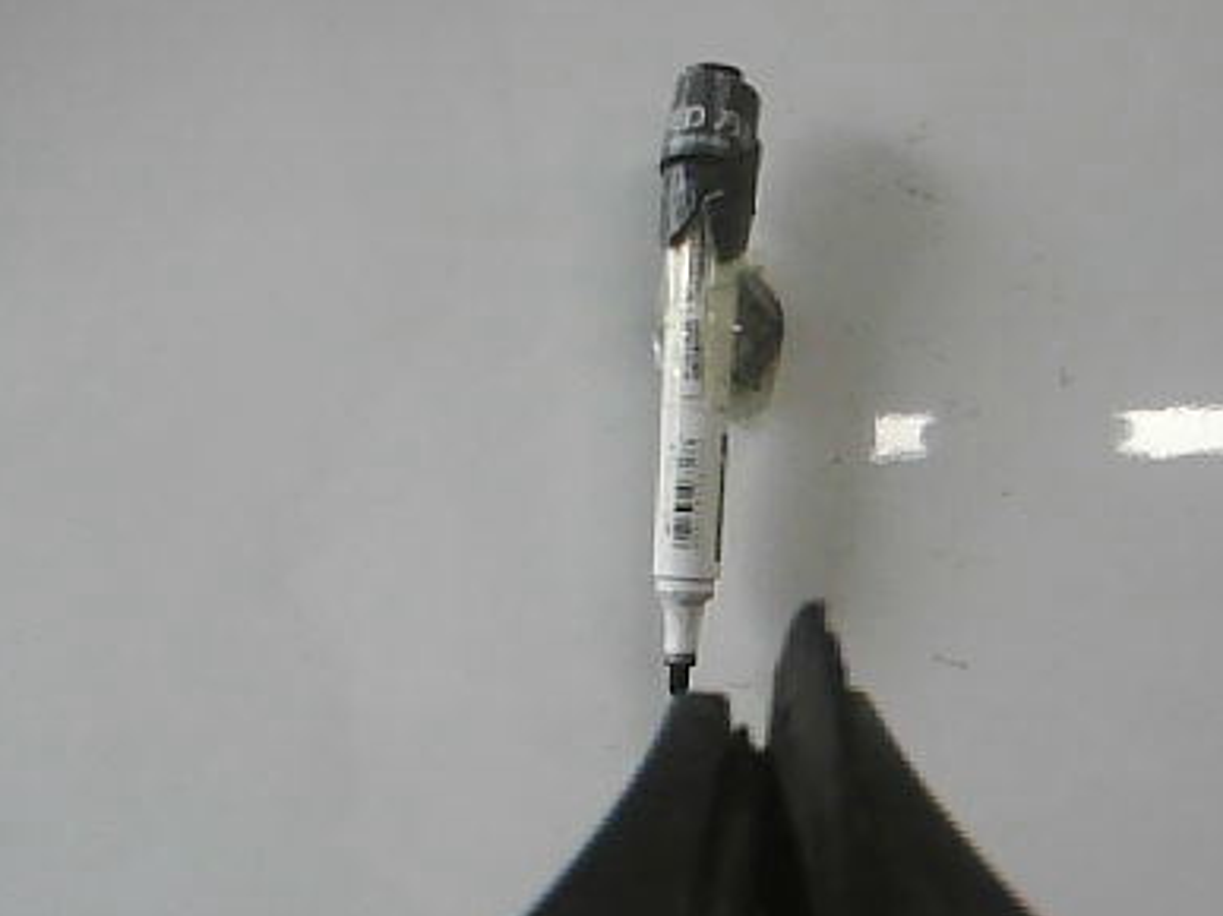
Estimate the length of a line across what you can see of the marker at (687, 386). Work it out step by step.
Physical size ≈ 12.3 cm
Edge pixels: (663, 635), (719, 63)
Size in the image = sqrt((719 - 663)^2 + (635 - 63)^2) = 575 px
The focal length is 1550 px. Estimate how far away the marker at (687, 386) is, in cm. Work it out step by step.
Distance from the camera = focal length * physical size / size in the image = 1550 * 12.3 / 575 = 33.2 cm
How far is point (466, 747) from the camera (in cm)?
35.1
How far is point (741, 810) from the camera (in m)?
0.11
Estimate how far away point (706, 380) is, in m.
0.33
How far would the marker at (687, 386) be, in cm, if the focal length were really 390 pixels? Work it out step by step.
Distance from the camera = focal length * physical size / size in the image = 390 * 12.3 / 575 = 8.3 cm
